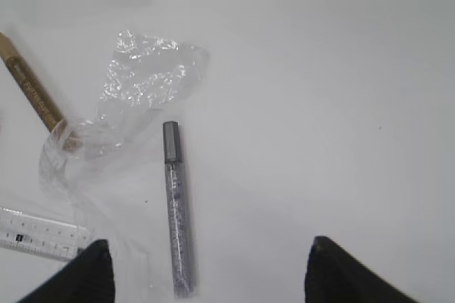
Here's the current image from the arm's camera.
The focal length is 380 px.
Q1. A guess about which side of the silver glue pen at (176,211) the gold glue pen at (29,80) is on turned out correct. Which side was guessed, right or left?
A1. left

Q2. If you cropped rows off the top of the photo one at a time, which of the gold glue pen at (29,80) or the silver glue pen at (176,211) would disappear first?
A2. the gold glue pen

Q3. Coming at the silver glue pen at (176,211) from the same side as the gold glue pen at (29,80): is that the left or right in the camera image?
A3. left

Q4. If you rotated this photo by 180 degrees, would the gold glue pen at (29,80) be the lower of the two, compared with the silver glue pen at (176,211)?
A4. yes

